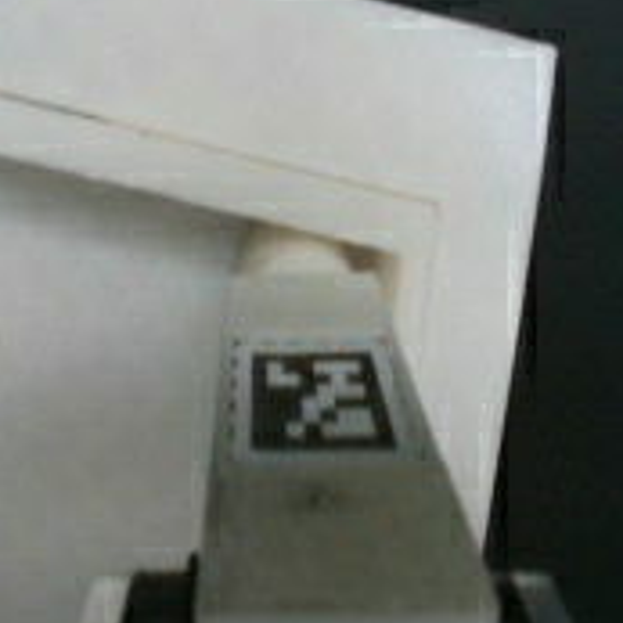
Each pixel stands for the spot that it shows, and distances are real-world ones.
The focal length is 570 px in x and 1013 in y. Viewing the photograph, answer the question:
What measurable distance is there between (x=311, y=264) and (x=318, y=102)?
20mm

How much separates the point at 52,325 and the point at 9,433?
0.022m

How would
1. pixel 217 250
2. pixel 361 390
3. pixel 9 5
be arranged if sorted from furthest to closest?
pixel 217 250 → pixel 9 5 → pixel 361 390

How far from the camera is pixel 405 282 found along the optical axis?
0.121 meters

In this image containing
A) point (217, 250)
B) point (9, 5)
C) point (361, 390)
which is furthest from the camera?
point (217, 250)

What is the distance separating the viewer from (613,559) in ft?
0.570

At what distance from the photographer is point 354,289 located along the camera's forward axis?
114 millimetres

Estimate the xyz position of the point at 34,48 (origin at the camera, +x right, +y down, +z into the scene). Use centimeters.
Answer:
(-5.3, -2.8, 10.7)

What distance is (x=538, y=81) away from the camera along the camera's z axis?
117mm

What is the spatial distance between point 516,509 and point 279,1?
109 mm

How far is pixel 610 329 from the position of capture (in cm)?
15.9

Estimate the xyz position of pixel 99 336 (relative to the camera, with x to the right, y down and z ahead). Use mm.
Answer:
(-55, 4, 146)

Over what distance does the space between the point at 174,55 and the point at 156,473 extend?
71 mm

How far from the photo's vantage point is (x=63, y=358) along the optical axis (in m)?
0.146

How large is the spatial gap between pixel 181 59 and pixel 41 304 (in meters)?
0.061

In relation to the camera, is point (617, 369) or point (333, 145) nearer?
point (333, 145)

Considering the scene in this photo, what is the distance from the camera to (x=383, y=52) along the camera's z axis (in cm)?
11.3

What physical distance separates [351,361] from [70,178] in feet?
0.279

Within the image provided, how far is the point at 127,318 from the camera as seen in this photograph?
14.6 cm

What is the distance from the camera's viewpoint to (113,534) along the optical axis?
0.513ft

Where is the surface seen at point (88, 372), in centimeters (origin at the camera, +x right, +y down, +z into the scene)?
(-5.9, 0.9, 14.8)

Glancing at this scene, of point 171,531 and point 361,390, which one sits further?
point 171,531

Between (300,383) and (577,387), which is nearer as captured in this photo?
(300,383)
